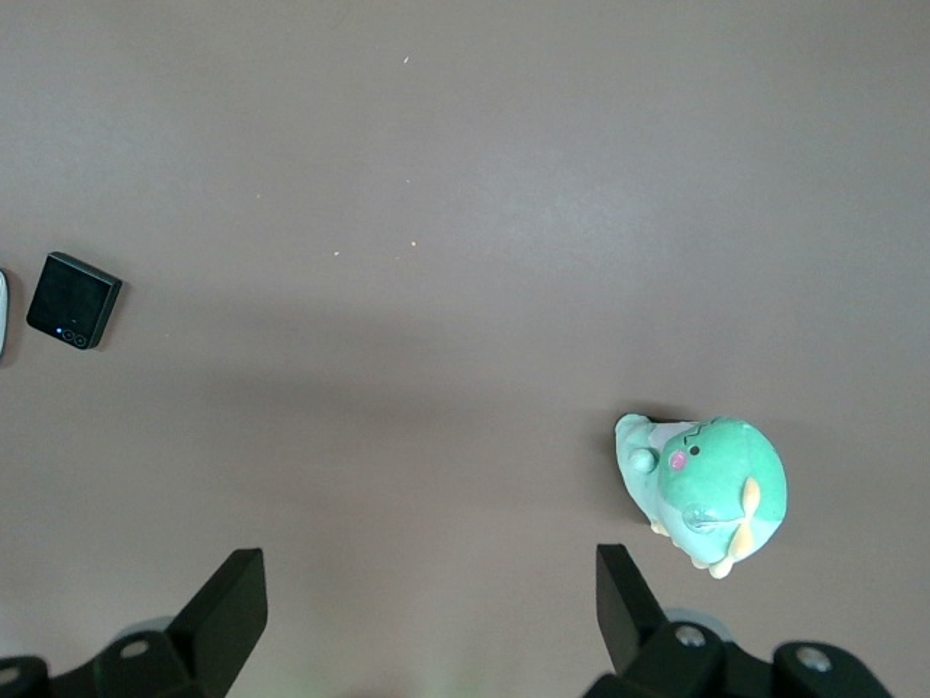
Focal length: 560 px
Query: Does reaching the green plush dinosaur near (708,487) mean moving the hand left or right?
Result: right
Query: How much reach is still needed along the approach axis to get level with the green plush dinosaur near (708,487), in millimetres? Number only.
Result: 281
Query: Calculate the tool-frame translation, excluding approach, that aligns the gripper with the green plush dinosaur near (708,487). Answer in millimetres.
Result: 208 to the right and 84 down
